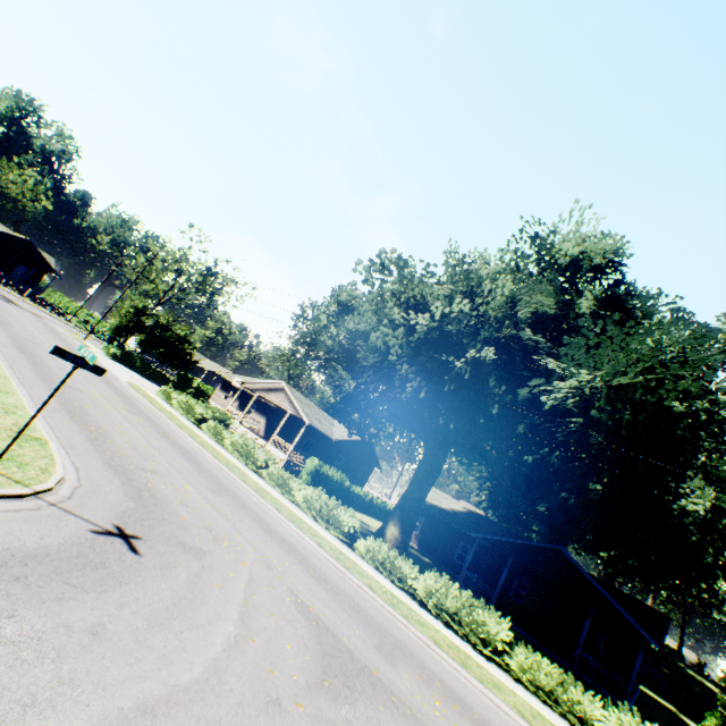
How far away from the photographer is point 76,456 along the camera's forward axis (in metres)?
9.40

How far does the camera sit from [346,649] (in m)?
7.94

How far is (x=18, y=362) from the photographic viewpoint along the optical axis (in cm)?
1486

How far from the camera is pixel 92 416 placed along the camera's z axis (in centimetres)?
1353

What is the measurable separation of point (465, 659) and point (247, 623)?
8.57m

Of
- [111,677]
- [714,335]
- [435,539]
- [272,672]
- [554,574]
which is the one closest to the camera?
[111,677]

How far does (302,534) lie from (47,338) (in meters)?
23.3

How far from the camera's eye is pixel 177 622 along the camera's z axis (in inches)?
222

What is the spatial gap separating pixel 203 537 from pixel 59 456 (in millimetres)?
3856

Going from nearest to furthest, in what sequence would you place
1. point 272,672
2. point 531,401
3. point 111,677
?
point 111,677
point 272,672
point 531,401

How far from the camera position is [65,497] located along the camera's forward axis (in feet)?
23.5

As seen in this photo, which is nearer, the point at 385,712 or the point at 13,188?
the point at 385,712

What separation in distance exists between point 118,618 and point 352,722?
3.96m

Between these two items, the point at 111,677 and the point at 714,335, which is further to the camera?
the point at 714,335

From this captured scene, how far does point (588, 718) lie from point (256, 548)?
11.7m

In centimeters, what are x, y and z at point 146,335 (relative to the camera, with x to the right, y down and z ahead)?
(-2338, -301, 3928)

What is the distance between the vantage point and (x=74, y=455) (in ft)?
30.8

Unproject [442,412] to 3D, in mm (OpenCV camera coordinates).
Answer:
(3539, 2183, 16062)

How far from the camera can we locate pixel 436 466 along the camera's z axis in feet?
73.1

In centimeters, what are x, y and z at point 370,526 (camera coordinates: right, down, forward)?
(59, 1310, 2902)

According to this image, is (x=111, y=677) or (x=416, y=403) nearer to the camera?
(x=111, y=677)

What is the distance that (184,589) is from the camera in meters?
6.56

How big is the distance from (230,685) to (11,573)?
3254 millimetres
